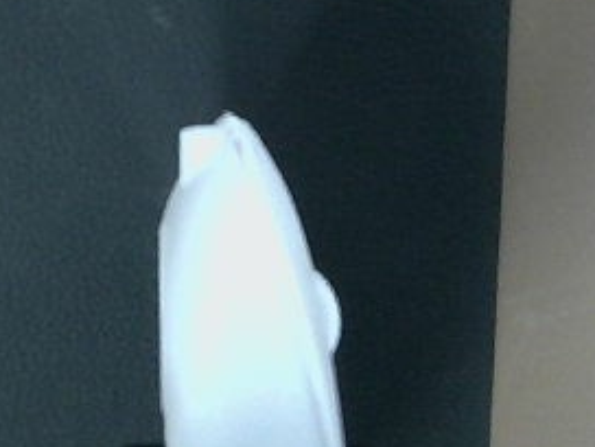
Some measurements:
viewer distance to the point at (18, 58) = 7 inches.
distance from camera to the point at (364, 55) = 7 inches.
distance camera to the point at (47, 169) = 7 inches.
est. distance the point at (335, 351) to the point at (145, 152) = 2 inches.
distance from camera to the point at (480, 86) = 7 inches.
